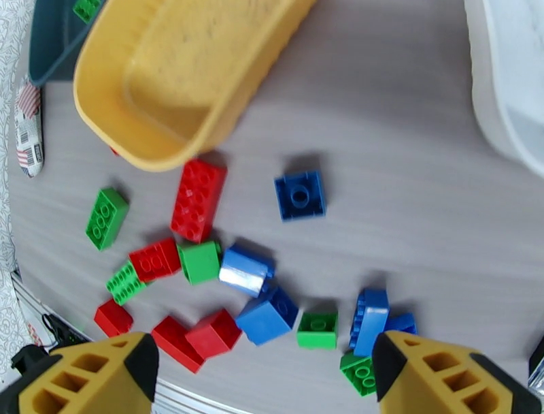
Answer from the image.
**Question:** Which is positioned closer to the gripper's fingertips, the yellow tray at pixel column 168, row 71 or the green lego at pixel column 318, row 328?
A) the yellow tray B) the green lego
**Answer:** B)

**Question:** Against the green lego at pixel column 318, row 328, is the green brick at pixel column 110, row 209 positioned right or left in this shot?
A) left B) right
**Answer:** A)

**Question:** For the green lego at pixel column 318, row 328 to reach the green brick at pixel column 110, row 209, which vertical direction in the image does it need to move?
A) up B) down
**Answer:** A)

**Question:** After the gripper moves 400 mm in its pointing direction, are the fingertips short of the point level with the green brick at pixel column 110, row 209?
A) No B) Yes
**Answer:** A)

